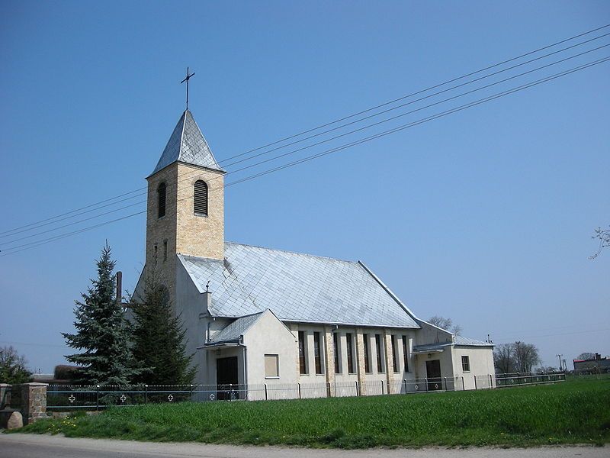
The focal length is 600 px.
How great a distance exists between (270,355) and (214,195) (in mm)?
12559

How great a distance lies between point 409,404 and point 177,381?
15.0 metres

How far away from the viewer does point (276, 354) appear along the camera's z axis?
32.9 metres

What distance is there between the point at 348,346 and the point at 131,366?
17395 millimetres

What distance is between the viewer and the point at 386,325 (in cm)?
4325

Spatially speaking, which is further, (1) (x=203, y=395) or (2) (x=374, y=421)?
(1) (x=203, y=395)

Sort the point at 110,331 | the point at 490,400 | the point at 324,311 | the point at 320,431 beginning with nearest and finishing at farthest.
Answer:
1. the point at 320,431
2. the point at 490,400
3. the point at 110,331
4. the point at 324,311

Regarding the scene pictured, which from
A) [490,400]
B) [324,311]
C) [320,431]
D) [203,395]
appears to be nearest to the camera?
[320,431]

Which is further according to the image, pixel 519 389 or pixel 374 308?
pixel 374 308

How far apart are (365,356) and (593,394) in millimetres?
26830

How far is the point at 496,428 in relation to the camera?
13570mm

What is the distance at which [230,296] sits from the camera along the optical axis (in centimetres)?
3638

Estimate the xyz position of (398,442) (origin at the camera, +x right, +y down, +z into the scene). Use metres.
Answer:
(2.08, 4.74, 13.34)

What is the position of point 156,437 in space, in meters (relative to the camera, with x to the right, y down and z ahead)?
(-4.22, 5.93, 17.06)

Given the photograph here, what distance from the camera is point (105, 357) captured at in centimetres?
2681

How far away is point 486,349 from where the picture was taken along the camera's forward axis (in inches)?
1842

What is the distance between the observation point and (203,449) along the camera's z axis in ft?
47.9

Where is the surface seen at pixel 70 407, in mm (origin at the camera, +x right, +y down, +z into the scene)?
(-9061, 6880, 23172)

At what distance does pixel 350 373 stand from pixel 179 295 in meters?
12.6

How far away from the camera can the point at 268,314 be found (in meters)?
32.8

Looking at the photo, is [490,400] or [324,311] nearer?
[490,400]

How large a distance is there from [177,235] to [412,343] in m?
20.0

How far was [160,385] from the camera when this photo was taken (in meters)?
27.0
